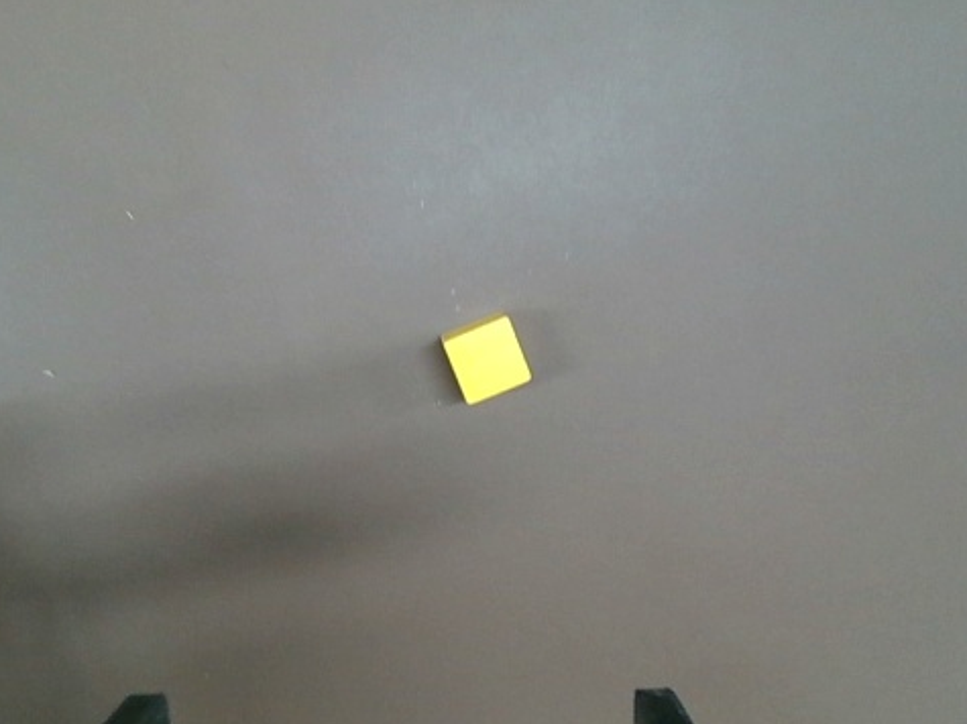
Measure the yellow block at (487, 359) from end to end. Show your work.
Physical size ~ 5.6 cm
Edges: (473, 324), (500, 392)
Size in the image = sqrt((500 - 473)**2 + (392 - 324)**2) = 73 px
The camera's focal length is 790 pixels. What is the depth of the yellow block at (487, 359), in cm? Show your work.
Distance from the camera = focal length * physical size / size in the image = 790 * 5.6 / 73 = 60.6 cm
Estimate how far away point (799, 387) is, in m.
0.635
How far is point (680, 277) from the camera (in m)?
0.613
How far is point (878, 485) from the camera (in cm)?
65.5
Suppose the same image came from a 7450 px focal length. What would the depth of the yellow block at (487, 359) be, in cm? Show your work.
Distance from the camera = focal length * physical size / size in the image = 7450 * 5.6 / 73 = 571.5 cm
